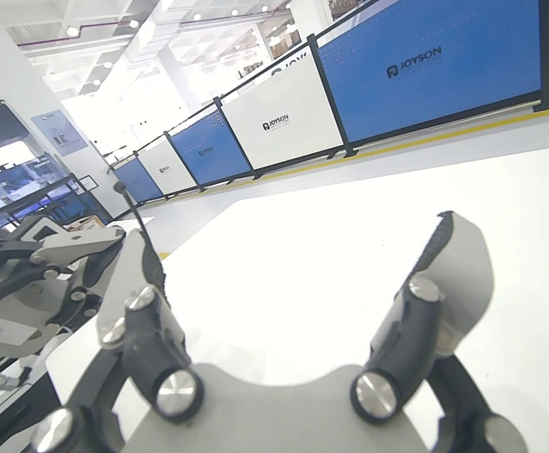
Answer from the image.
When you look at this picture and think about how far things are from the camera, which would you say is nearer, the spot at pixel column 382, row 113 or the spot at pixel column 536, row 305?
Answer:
the spot at pixel column 536, row 305
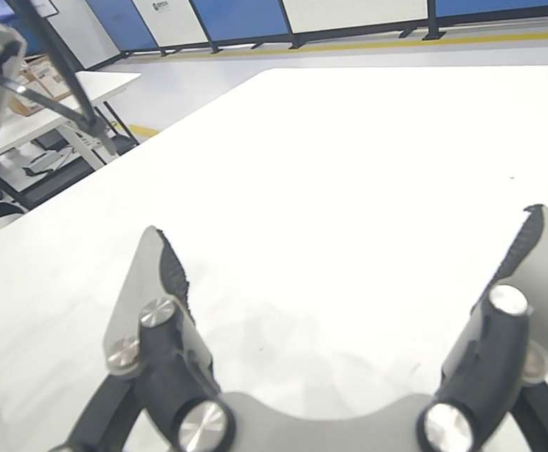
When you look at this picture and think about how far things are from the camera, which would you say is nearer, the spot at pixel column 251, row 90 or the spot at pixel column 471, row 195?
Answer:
the spot at pixel column 471, row 195
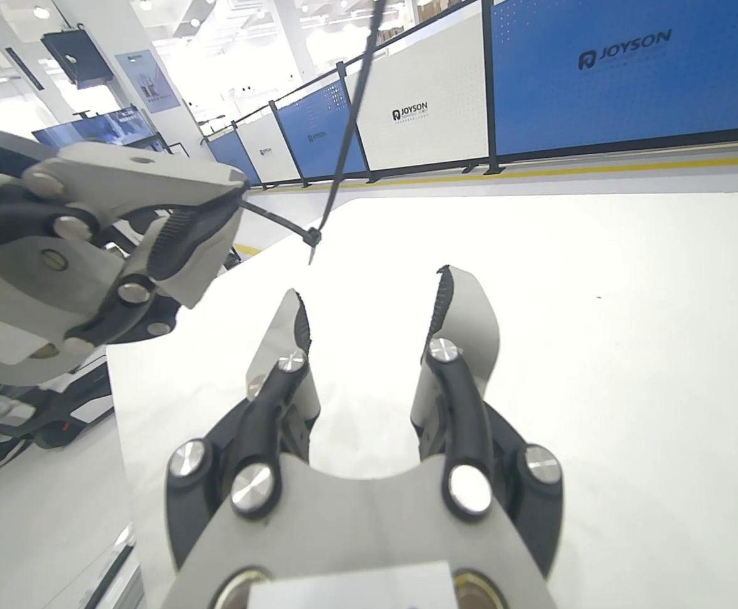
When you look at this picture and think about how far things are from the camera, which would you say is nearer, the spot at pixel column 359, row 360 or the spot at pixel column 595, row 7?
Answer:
the spot at pixel column 359, row 360
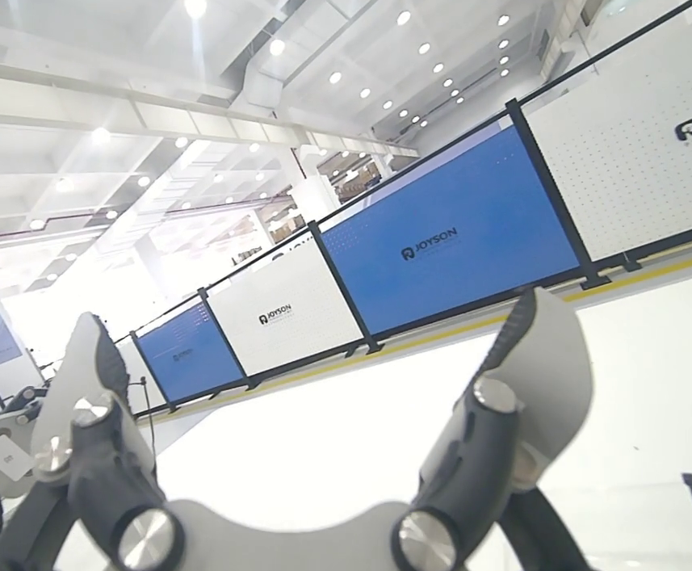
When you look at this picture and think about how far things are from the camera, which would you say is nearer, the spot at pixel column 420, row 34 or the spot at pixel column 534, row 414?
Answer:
the spot at pixel column 534, row 414
